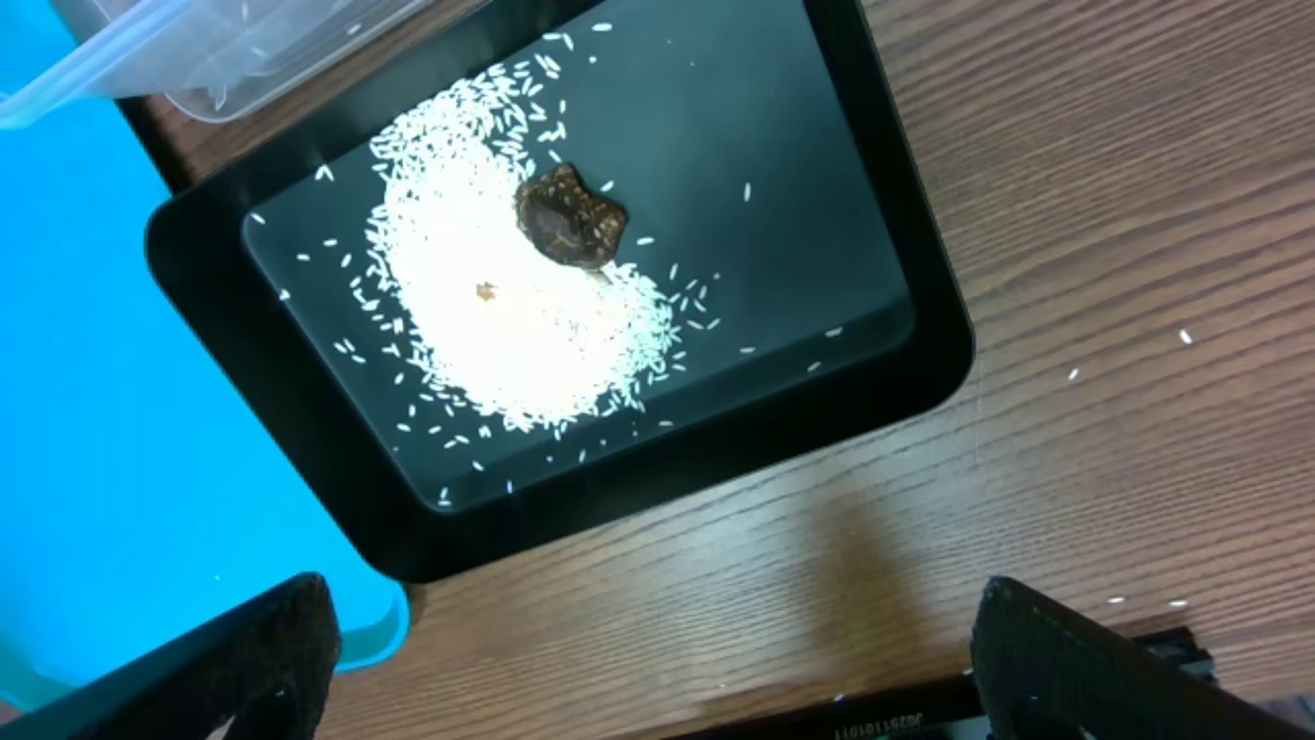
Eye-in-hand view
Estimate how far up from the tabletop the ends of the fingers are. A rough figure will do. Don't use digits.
one hundred ninety-three millimetres
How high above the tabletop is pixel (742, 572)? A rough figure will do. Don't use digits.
zero millimetres
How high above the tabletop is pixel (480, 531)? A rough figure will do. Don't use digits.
sixteen millimetres
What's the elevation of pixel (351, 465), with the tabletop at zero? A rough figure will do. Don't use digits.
nineteen millimetres
